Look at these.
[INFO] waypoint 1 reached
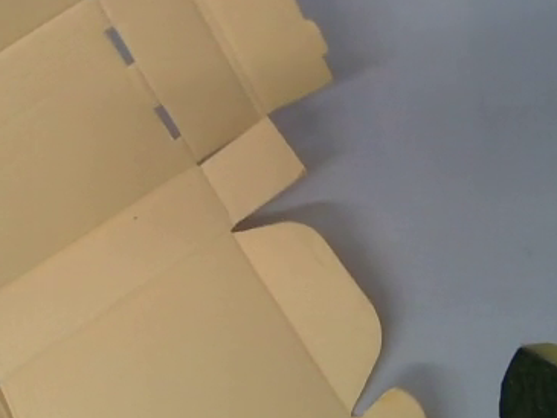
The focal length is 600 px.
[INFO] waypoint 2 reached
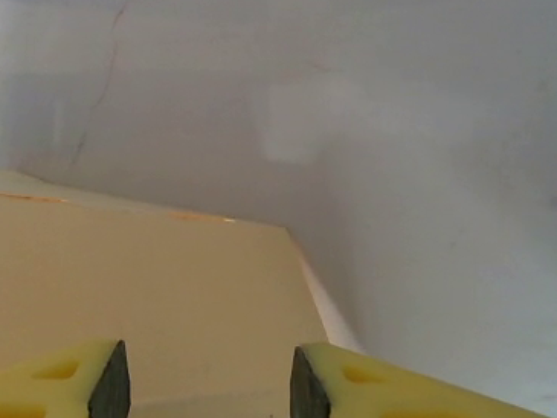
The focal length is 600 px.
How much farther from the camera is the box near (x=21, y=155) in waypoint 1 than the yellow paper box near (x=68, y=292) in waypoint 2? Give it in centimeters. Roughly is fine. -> 17 cm.
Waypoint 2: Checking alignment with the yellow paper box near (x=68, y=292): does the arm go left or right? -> Left.
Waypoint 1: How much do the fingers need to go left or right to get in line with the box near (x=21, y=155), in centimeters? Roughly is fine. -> 9 cm to the left.
